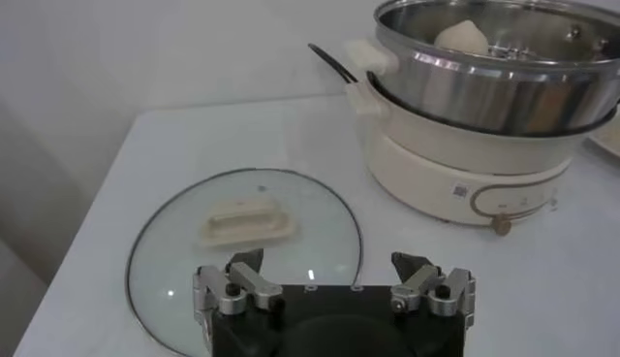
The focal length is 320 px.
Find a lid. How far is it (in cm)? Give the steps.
Pixel: (294, 217)
Endpoints: (129, 303), (342, 201)
Size in the image = √((342 − 129)² + (303 − 201)²) = 236 px
Actual size ≈ 27.6 cm
Distance from the camera = focal length × actual size / size in the image = 320 × 27.6 / 236 = 37.4 cm
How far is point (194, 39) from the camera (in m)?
0.569
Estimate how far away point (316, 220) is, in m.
0.417
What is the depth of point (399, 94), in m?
0.363
